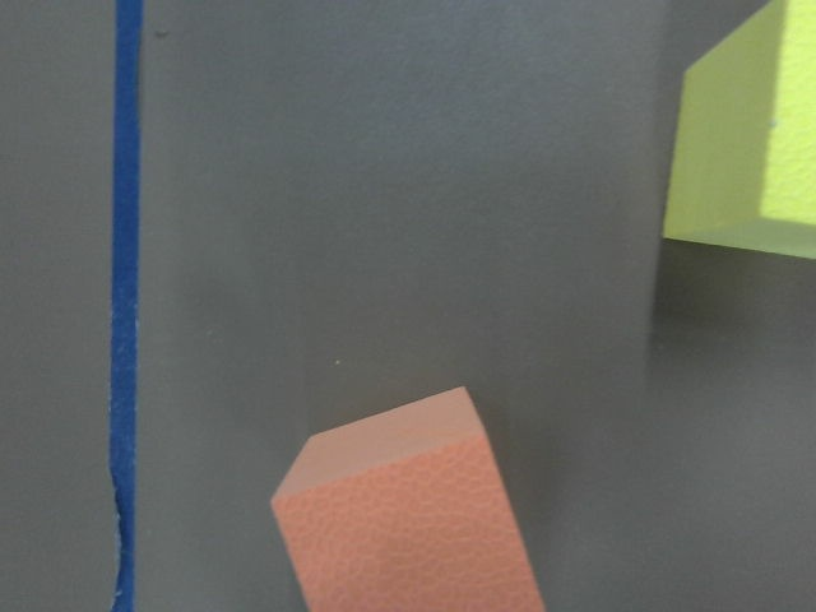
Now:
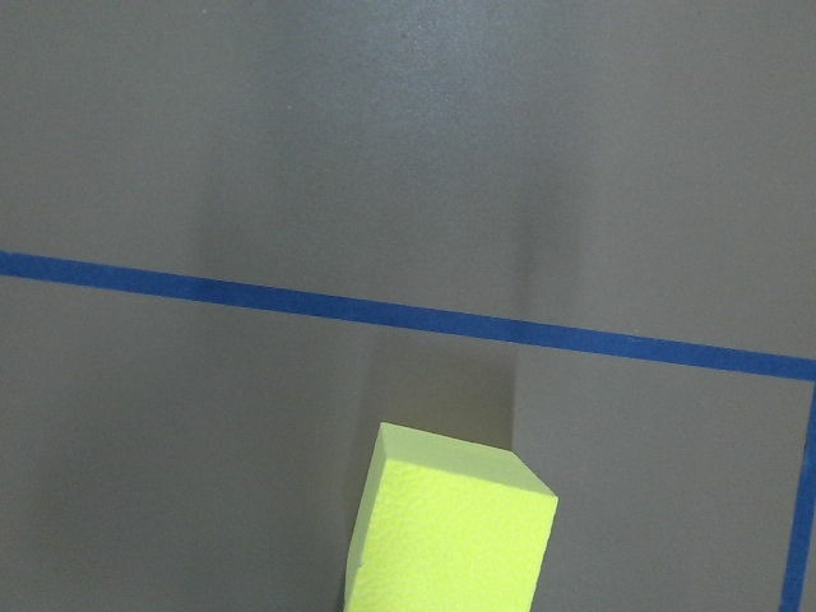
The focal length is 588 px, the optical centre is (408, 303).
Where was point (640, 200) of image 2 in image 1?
out of view
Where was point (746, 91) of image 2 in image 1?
out of view
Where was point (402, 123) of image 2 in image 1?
out of view
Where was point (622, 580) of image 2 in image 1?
out of view
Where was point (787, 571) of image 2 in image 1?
out of view
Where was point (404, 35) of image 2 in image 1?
out of view
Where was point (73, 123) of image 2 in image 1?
out of view
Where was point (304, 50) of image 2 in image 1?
out of view
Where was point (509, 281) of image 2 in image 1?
out of view
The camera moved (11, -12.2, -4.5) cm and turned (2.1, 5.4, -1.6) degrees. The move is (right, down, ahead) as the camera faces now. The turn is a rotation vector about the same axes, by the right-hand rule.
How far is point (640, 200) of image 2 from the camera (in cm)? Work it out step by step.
Same point in image 1: out of view, so can't triangulate
Depth by eye ~ 26.2 cm
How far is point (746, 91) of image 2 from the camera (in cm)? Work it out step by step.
Same point in image 1: out of view, so can't triangulate
Depth by eye ~ 26.4 cm
